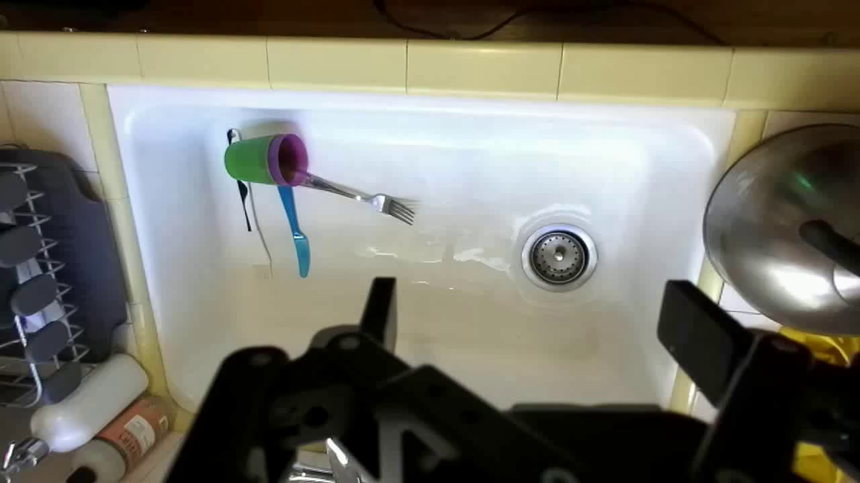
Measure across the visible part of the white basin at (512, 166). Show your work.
Physical span ≈ 71.6 cm
Opposite edges: (141, 247), (699, 267)
Apparent span = sqrt((699 - 141)^2 + (267 - 247)^2) = 558 px
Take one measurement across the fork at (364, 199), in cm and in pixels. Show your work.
Physical span ≈ 18.3 cm
Opposite edges: (300, 183), (415, 213)
Apparent span = sqrt((415 - 300)^2 + (213 - 183)^2) = 119 px
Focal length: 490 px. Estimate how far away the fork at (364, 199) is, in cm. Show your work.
Distance from the camera = focal length * physical span / apparent span = 490 * 18.3 / 119 = 75.4 cm
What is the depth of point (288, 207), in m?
0.78
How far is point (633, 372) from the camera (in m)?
0.73
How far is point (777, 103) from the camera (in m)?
0.46
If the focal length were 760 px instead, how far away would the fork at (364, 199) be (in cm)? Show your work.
Distance from the camera = focal length * physical span / apparent span = 760 * 18.3 / 119 = 116.9 cm
